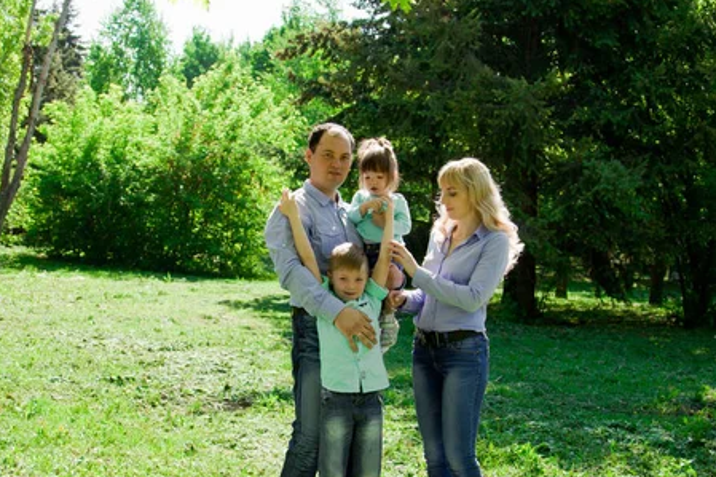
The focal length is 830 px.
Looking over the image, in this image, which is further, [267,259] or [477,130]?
[267,259]

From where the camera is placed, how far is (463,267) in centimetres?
385

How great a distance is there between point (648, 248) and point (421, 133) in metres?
4.02

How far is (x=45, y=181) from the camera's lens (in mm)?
20830

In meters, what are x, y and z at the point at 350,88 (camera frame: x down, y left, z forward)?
(-2.73, 0.15, 15.21)

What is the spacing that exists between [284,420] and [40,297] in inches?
294

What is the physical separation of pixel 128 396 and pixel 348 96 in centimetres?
946

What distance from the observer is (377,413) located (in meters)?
3.73

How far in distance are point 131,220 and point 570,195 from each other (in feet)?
38.8

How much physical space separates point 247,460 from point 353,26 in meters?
11.3

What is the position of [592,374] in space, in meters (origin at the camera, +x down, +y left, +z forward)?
(1.54, -2.67, 9.48)

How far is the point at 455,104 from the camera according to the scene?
1253 cm

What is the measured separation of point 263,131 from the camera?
22.8 m

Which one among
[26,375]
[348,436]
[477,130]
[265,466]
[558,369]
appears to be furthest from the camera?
[477,130]

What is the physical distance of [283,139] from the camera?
960 inches

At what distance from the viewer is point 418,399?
3.96m

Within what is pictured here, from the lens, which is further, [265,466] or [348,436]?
[265,466]

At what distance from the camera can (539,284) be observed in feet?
51.0

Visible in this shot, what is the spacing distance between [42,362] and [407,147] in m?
7.83

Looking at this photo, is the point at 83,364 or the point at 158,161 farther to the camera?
the point at 158,161

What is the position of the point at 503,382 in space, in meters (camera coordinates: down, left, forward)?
(1.52, -1.53, 8.77)

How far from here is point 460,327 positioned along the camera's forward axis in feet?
12.4

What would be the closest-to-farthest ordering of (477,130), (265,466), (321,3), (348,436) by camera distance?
1. (348,436)
2. (265,466)
3. (477,130)
4. (321,3)
